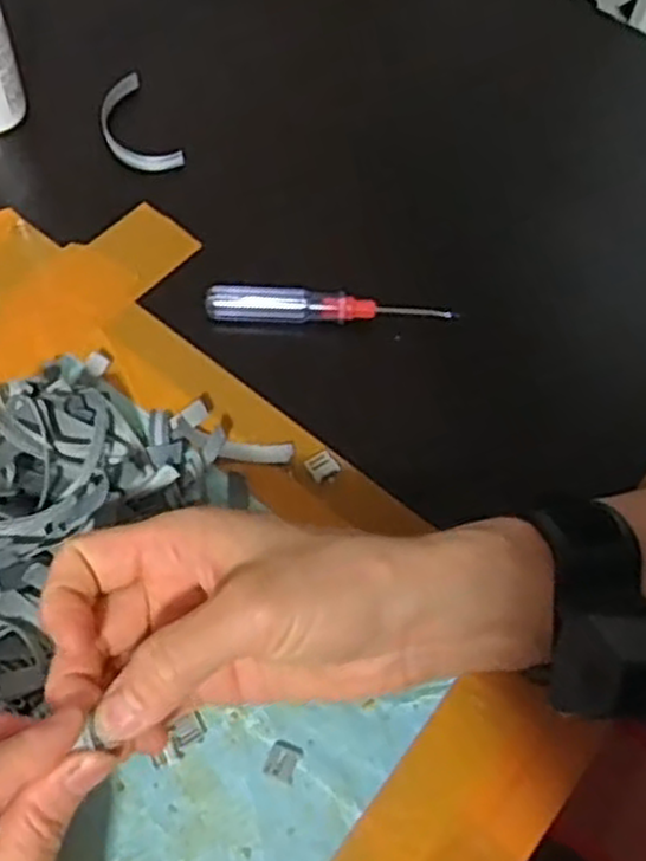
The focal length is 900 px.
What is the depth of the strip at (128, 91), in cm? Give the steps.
Edges: (119, 78), (173, 171)
Actual size across the view ≈ 5.9 cm
Size in pixels = √((173 - 119)² + (171 - 78)²) = 108 px
Distance from the camera = focal length × actual size / size in pixels = 900 × 5.9 / 108 = 49.2 cm
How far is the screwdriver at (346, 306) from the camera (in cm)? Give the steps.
Edges: (206, 314), (458, 314)
Actual size across the view ≈ 12.2 cm
Size in pixels = 458 - 206 = 252 px
Distance from the camera = focal length × actual size / size in pixels = 900 × 12.2 / 252 = 43.6 cm
